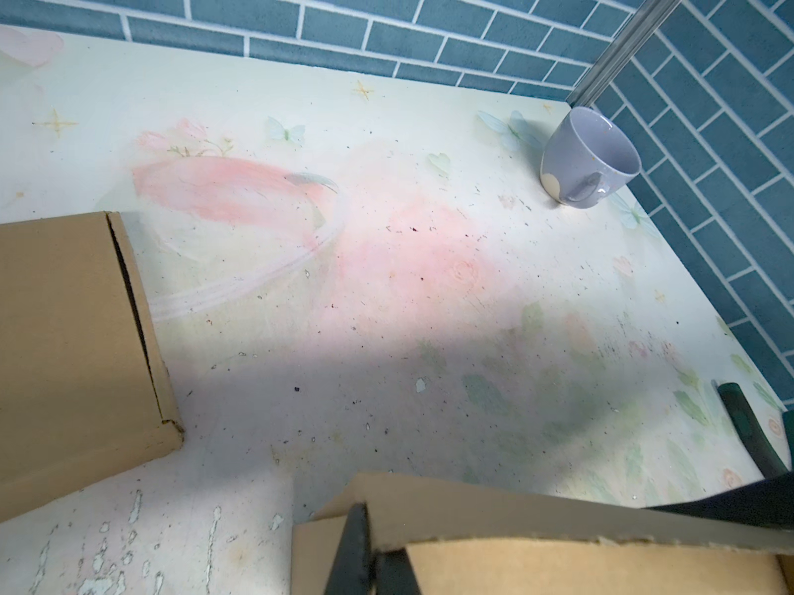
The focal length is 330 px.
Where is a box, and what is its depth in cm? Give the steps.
Location: (41, 405)
Opposite edges: (9, 224), (44, 503)
Size in pixels = √((44 - 9)² + (503 - 224)²) = 281 px
Physical size ≈ 15.2 cm
Depth = focal length × physical size / size in pixels = 330 × 15.2 / 281 = 17.9 cm
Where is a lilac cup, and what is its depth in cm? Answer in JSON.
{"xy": [591, 162], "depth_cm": 41.4}
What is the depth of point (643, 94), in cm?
60.9
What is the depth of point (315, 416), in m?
0.254
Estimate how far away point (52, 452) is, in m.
0.165
